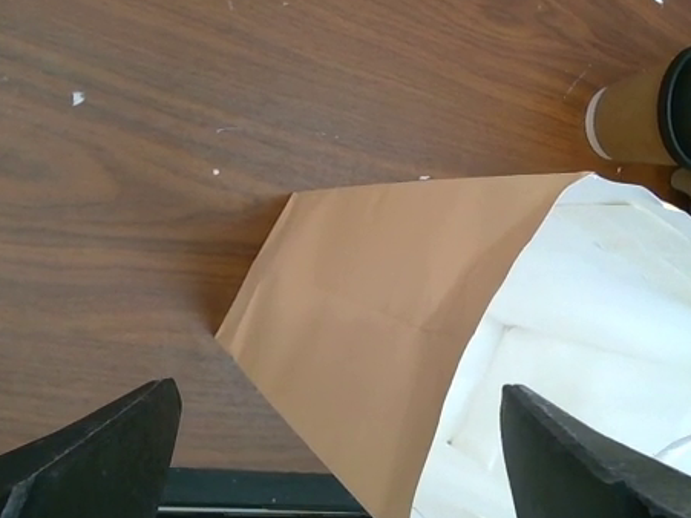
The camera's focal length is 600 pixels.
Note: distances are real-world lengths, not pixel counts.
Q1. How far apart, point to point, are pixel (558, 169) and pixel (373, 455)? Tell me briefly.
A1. The estimated distance from pixel (373, 455) to pixel (558, 169) is 15.0 inches.

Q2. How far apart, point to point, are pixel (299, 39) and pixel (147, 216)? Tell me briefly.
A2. The estimated distance from pixel (147, 216) to pixel (299, 39) is 6.0 inches.

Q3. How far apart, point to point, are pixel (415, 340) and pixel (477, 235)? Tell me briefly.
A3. The estimated distance from pixel (477, 235) to pixel (415, 340) is 1.5 inches.

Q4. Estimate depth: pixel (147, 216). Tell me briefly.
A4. The camera sees pixel (147, 216) at a depth of 14.8 inches.

